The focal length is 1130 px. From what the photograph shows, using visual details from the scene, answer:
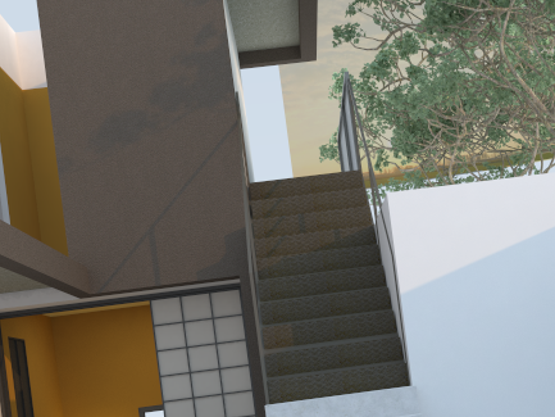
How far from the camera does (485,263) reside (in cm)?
874

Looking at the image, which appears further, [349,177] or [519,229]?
[349,177]

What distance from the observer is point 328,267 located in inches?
401

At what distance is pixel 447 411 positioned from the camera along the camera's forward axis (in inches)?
337

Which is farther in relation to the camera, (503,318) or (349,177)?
(349,177)

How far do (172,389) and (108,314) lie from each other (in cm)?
306

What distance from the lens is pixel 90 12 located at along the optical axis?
11.4 m

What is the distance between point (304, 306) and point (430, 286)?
1351 mm

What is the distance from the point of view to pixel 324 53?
23.9 meters

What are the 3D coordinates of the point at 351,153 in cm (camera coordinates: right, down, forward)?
(83, -60, 1268)

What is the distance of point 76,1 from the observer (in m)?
11.4

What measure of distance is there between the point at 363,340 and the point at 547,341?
1.56 meters

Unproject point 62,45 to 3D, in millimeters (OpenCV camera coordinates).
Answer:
(-2033, -1523, 11328)

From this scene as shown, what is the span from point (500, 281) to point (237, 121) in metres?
3.49

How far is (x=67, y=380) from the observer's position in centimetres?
1427

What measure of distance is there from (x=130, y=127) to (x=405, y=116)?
6.50 metres

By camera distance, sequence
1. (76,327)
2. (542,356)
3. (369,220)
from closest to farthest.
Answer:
1. (542,356)
2. (369,220)
3. (76,327)

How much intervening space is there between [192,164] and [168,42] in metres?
1.20

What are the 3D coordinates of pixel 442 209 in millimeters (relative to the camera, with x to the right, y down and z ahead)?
(1288, 7, 8820)

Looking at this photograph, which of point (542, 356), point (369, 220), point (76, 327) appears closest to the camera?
point (542, 356)

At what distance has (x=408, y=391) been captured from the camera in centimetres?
844

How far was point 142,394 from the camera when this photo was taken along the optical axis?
1421 cm

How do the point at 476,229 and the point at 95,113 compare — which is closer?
the point at 476,229
